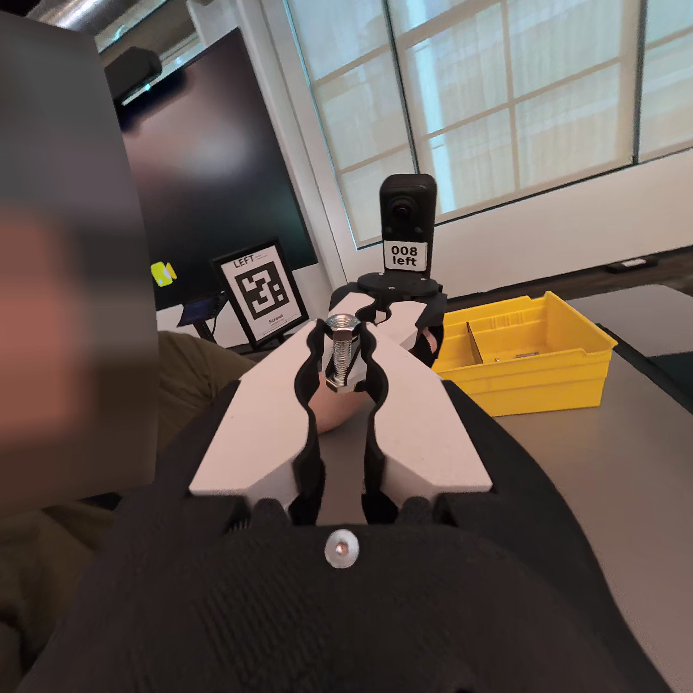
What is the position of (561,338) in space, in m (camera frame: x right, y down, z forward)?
(0.358, -0.014, 0.483)

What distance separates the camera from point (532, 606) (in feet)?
0.142

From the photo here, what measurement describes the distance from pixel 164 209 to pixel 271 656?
196.1cm

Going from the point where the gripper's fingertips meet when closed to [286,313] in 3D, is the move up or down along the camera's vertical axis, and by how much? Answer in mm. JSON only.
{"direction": "up", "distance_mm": 104}

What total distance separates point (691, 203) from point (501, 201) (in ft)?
4.303

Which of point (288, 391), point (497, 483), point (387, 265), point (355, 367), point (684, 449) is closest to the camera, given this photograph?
point (497, 483)

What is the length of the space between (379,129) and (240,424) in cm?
306.9

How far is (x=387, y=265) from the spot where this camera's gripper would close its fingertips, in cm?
15.1

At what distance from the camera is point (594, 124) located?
2171mm

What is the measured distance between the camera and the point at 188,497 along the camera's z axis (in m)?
0.062

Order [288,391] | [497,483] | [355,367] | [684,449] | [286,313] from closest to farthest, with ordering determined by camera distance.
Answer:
[497,483] → [288,391] → [355,367] → [684,449] → [286,313]

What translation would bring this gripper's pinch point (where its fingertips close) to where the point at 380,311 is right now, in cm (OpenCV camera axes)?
(3.1, -1.6, 10.3)

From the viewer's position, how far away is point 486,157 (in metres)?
2.407

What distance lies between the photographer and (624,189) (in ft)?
7.365

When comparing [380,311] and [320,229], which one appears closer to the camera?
[380,311]

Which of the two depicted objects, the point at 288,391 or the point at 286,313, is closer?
the point at 288,391

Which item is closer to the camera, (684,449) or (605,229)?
(684,449)

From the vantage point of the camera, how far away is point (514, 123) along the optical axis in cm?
227.2

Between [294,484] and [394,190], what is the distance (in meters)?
0.227

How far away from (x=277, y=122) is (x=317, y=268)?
1164 millimetres

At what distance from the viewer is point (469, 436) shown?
7.4 centimetres

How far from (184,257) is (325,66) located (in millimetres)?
2060

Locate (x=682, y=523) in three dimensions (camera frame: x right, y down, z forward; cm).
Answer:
(29.9, 15.7, 25.9)

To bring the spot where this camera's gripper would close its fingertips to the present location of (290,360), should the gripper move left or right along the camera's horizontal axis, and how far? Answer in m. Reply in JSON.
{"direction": "left", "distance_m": 0.018}

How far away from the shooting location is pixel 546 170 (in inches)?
92.59

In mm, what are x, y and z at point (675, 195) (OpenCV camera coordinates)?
(2483, -1137, 2194)

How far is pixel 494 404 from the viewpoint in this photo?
1.388ft
